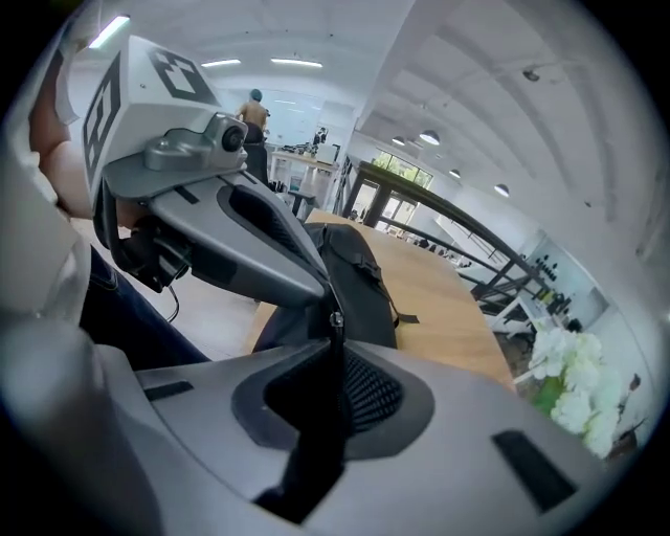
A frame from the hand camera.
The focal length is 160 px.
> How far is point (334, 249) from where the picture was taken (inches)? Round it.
It's 9 in away.
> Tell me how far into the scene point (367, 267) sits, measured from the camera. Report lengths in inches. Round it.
Around 10 in.
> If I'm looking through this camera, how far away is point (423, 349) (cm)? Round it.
About 31 cm from the camera.
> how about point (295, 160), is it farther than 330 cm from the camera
no
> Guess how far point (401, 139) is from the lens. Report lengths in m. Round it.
It's 4.05 m away.
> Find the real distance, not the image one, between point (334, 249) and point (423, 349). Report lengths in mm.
Best guess: 307 mm.
